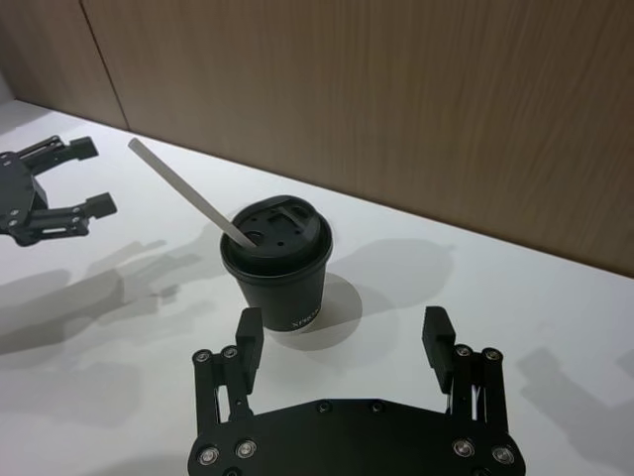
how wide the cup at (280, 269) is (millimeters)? 80 millimeters
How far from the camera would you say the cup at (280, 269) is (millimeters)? 282 millimeters
